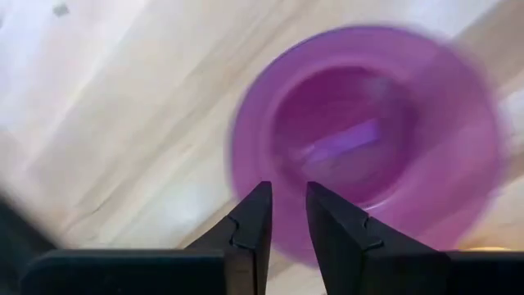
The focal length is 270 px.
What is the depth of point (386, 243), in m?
0.06
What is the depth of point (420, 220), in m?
0.17
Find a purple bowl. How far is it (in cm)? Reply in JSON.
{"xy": [366, 118], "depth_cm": 16.2}
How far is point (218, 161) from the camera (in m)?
0.19
